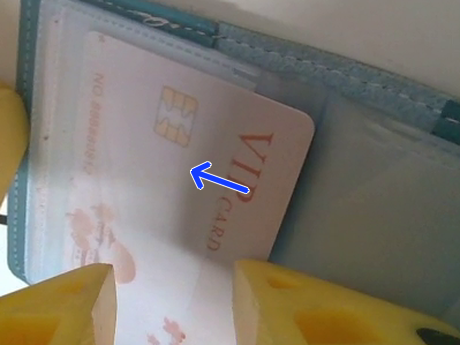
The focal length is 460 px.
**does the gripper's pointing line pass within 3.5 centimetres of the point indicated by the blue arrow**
yes

